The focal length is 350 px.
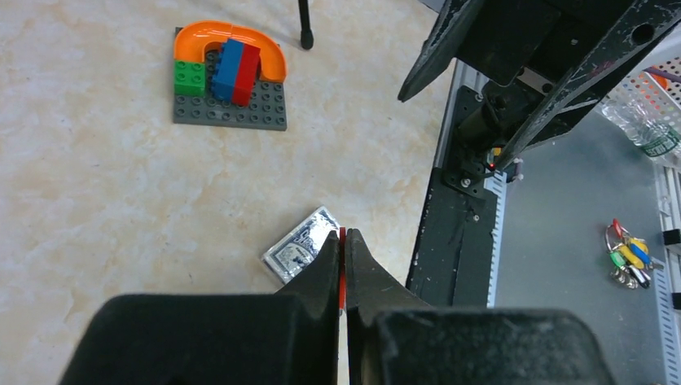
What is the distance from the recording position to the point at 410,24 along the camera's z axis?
60.5 cm

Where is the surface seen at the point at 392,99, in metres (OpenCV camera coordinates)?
(0.078, -0.139, 0.527)

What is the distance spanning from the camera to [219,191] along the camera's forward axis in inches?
15.10

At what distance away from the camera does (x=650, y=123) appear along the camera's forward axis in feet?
2.31

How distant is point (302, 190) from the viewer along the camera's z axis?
421 mm

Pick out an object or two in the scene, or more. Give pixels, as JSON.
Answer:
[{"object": "red tag", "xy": [342, 273]}]

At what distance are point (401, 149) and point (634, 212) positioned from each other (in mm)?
512

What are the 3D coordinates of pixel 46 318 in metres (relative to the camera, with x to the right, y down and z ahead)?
(-0.245, 0.105, 0.293)

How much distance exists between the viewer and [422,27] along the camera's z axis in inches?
24.27

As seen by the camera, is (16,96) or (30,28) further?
(30,28)

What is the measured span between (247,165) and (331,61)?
0.21 metres

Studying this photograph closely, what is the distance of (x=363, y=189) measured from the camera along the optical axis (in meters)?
0.45

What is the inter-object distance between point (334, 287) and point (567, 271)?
57.7 centimetres

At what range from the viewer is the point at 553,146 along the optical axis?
2.073 feet

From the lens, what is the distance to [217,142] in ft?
1.32

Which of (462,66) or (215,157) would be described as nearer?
(215,157)

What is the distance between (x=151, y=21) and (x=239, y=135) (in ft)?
0.58

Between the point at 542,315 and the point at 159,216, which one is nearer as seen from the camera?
the point at 542,315
